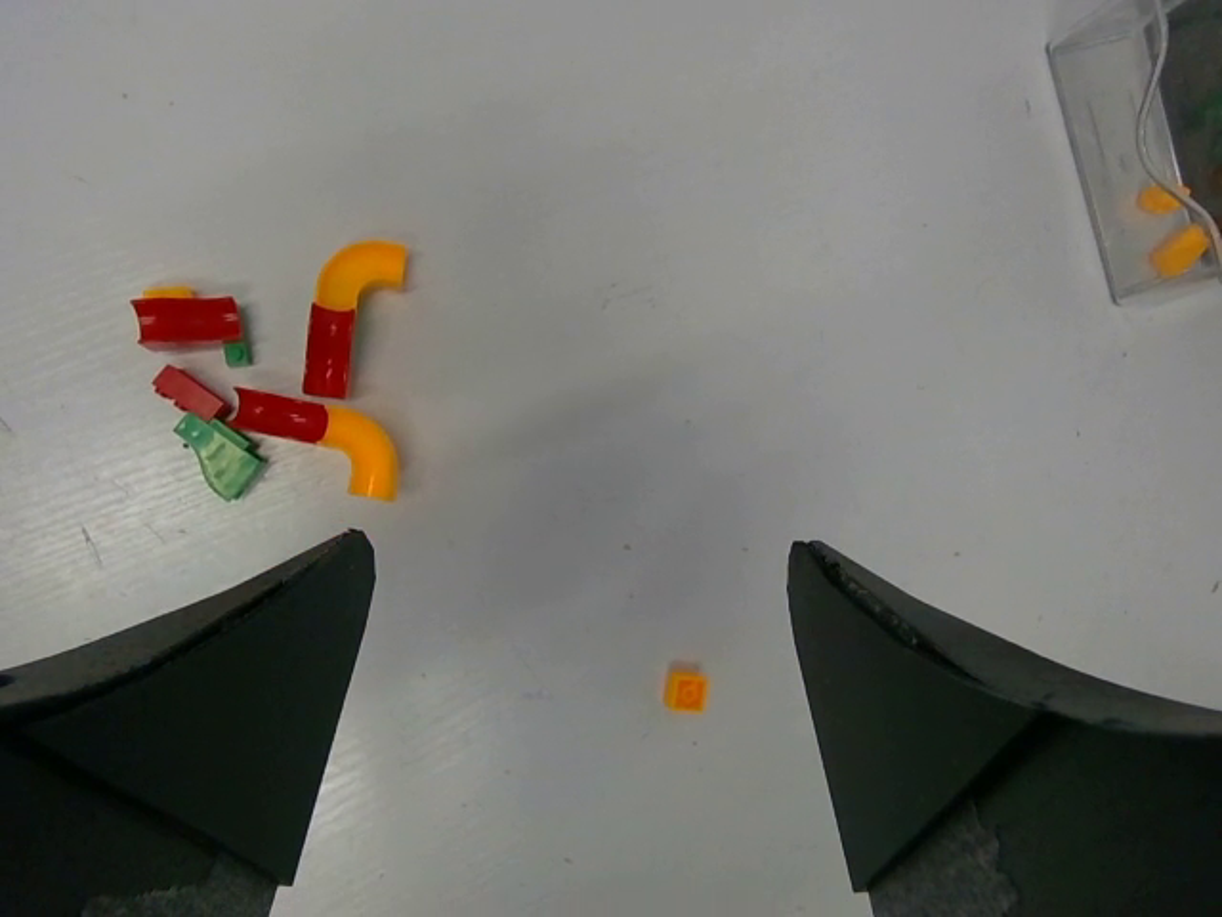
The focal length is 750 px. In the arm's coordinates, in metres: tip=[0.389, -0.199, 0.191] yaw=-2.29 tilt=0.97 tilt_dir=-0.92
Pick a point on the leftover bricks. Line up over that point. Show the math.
Leftover bricks: pixel (285, 417)
Where the gripper would land: (477, 525)
Error right in the image ≈ -0.075 m
Error up in the image ≈ 0.040 m
Image right, in the arm's axes = (cos(yaw), sin(yaw)) = (cos(-2.29), sin(-2.29)) = (-0.659, -0.752)
Image up, in the arm's axes = (-sin(yaw), cos(yaw)) = (0.752, -0.659)
Move = error right * image right + error up * image up = -0.075 * (-0.659, -0.752) + 0.040 * (0.752, -0.659) = (0.080, 0.030) m
Target = tip + move = (0.389, -0.199) + (0.080, 0.030) = (0.469, -0.169) m
Length of the move = sqrt(0.080^2 + 0.030^2) = 0.085 m
Already lined up (within 0.02 m)? 0.085 >= 0.02, so no
